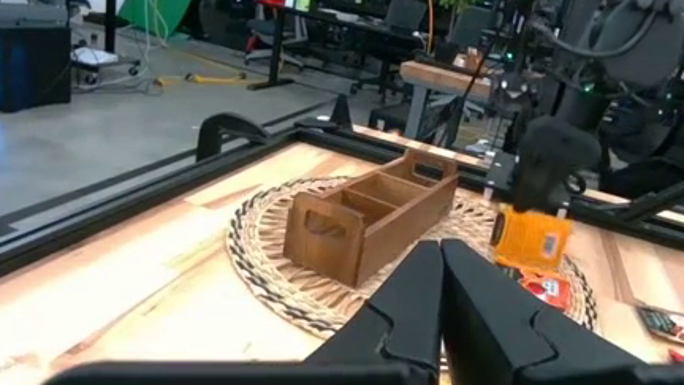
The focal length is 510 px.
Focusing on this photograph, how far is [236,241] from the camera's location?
0.50m

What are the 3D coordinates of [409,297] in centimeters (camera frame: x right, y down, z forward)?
(1.0, 1.6, 7.7)

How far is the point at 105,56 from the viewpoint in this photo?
3857 mm

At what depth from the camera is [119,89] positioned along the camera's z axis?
398.0cm

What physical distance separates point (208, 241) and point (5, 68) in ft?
10.38

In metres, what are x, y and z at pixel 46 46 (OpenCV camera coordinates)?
(-1.747, -0.870, 3.205)

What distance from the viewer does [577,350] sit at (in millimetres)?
59

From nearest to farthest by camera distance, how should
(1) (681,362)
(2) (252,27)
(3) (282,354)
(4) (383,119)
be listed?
1. (3) (282,354)
2. (1) (681,362)
3. (4) (383,119)
4. (2) (252,27)

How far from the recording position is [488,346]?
68 mm

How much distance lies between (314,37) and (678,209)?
13.745 feet

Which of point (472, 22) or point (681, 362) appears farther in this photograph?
point (472, 22)

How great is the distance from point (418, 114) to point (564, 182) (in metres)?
1.69

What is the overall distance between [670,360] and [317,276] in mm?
318

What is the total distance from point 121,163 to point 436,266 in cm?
289.9

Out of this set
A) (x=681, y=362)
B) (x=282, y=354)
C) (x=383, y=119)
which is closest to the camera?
(x=282, y=354)

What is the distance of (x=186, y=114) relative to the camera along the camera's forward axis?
3.69 metres

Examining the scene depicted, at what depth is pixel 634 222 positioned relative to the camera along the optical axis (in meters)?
0.68

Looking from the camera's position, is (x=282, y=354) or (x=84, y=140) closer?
(x=282, y=354)

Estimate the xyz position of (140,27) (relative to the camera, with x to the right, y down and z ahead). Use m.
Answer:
(-1.611, -1.328, 4.260)

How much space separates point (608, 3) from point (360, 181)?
294mm

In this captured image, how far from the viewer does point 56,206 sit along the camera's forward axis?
223.7cm

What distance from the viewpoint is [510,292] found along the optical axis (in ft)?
0.25

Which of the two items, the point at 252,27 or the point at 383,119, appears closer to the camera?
the point at 383,119
